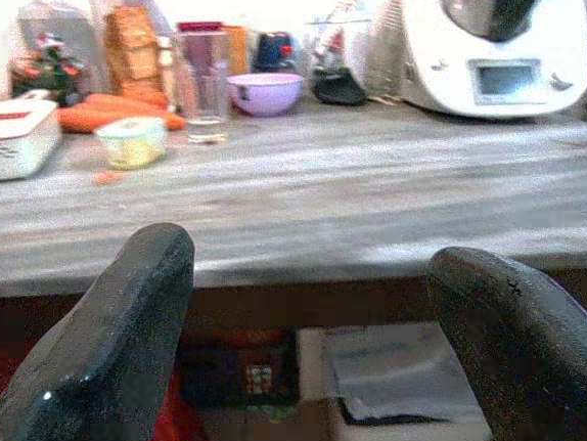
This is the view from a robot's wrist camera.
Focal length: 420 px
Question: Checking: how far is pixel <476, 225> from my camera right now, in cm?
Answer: 34.8 cm

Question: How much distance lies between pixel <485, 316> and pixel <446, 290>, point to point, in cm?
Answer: 1.7 cm

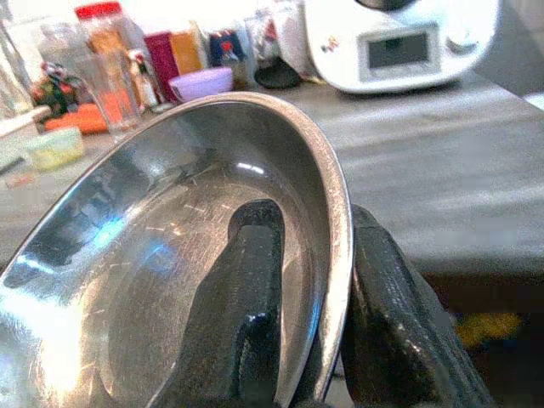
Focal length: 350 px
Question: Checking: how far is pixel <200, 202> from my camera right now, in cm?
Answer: 16.9 cm

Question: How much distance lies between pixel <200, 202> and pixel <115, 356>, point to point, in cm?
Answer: 7.5 cm

